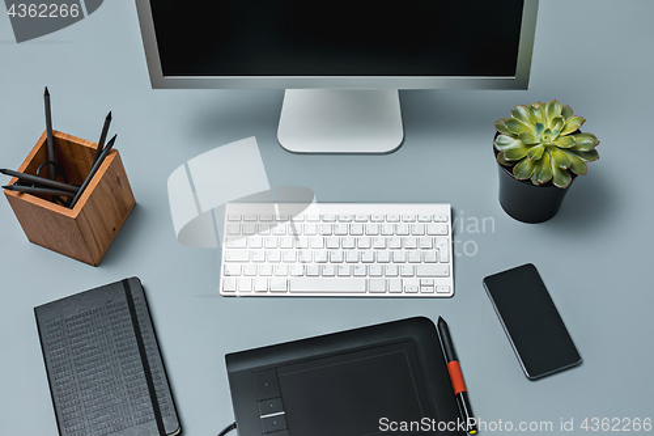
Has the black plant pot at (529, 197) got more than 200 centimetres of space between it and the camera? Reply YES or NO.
NO
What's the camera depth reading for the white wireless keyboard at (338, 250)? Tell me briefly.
Around 119.0 centimetres.
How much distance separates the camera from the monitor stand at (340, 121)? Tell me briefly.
Somewhere near 128.1 centimetres.
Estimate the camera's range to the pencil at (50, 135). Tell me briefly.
Depth: 116.7 centimetres.
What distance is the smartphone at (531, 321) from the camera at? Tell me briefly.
Estimated at 113.2 centimetres.
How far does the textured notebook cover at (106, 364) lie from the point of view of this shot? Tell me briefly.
Approximately 110.9 centimetres.
